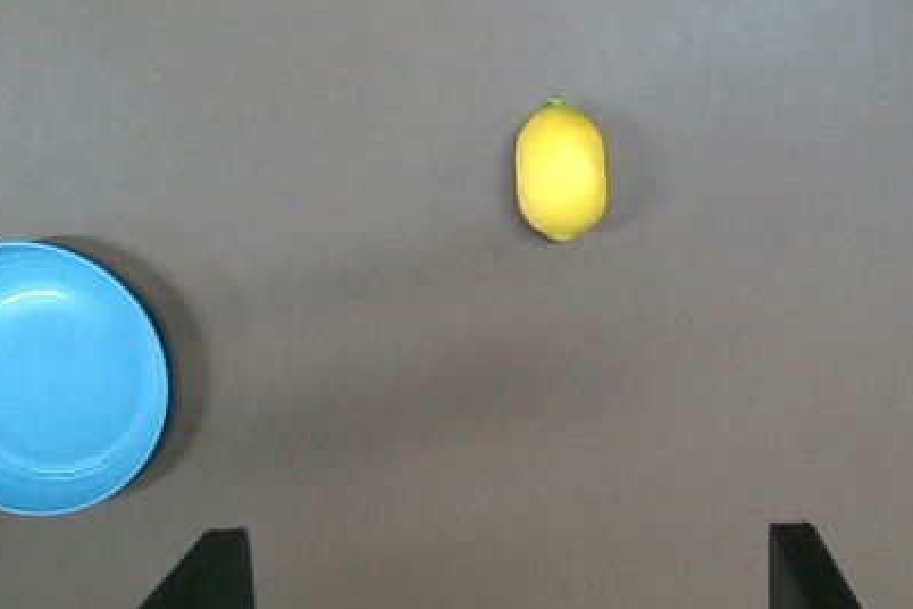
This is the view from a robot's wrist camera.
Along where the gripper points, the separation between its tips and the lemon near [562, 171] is 16 in.
